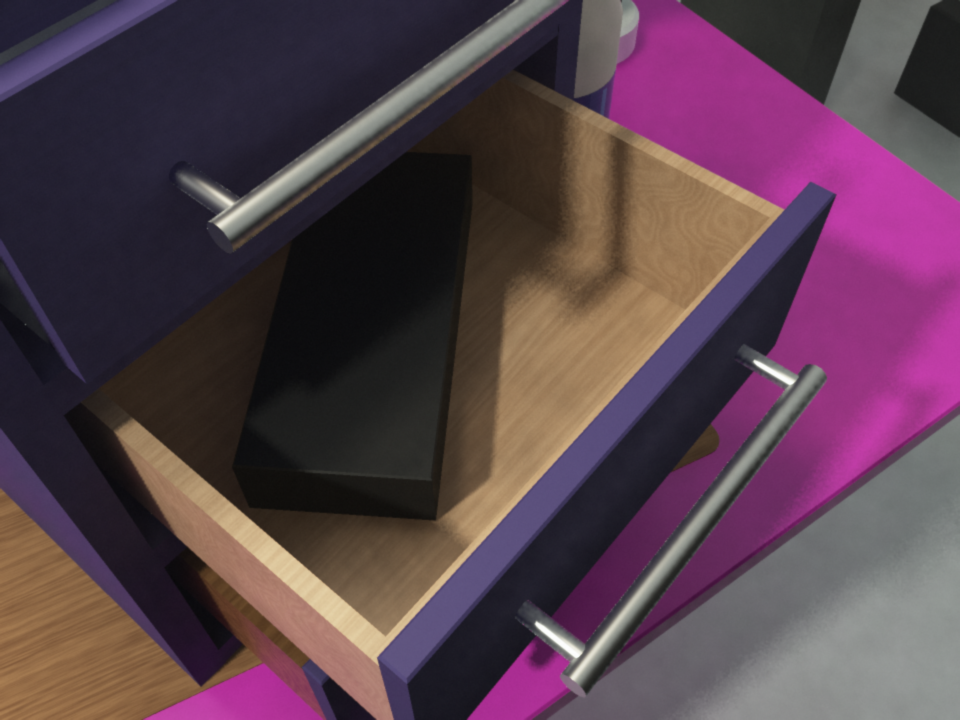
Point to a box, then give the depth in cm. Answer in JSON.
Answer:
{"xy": [363, 350], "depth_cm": 42.2}

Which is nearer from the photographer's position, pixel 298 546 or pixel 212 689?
pixel 298 546

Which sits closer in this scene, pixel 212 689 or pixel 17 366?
pixel 17 366

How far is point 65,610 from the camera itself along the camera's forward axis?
0.543 meters

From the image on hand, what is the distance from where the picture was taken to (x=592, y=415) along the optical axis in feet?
1.140

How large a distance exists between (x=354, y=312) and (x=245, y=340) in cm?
7.1

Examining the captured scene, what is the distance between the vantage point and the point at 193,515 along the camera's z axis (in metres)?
0.346

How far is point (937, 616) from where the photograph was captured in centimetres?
136.2

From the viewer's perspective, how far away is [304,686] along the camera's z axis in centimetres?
45.3

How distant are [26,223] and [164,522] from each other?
189mm

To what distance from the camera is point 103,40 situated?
24.5 cm

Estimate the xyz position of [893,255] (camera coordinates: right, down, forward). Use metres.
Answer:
(0.304, -0.077, 0.702)

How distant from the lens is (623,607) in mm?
333

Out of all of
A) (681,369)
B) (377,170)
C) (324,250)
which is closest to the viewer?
(681,369)

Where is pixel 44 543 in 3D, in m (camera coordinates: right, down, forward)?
(-0.259, 0.109, 0.567)

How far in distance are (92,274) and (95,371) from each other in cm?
3.8

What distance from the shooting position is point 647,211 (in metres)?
0.454

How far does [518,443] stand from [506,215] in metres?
0.145
